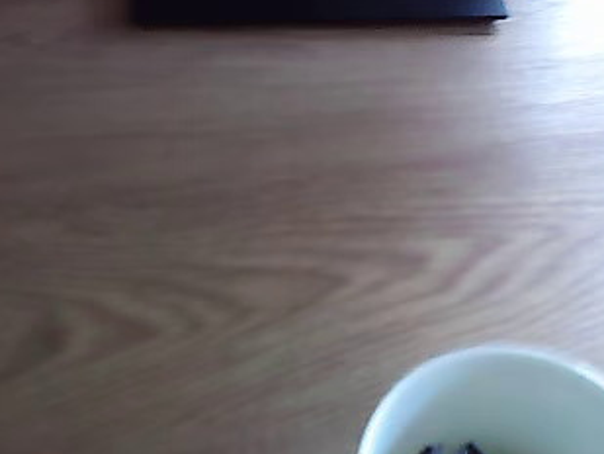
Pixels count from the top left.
What's the camera depth reading for pixel (x=85, y=34)?
A) 0.221 meters B) 0.399 meters
-> B
How far is pixel (x=493, y=337) from where the picture was taken?
A) 0.157 meters B) 0.078 meters C) 0.315 meters D) 0.039 meters
-> C
Tell me the distance from the viewpoint to pixel (x=577, y=157).
A) 0.923 meters B) 1.455 meters C) 0.585 meters D) 0.371 meters
-> D
What's the range from the camera to pixel (x=292, y=364)?
A) 0.185 meters B) 0.306 meters
-> B
what's the real distance pixel (x=85, y=34) to pixel (x=577, y=157)
A) 0.470 meters B) 0.217 meters
-> B
what is distance of pixel (x=2, y=257) to the camera
A) 1.034 meters B) 0.327 meters C) 0.582 meters D) 1.837 meters
-> B
Distance, pixel (x=2, y=257) to pixel (x=292, y=364)?
A) 0.058 meters B) 0.207 meters C) 0.109 meters
-> C
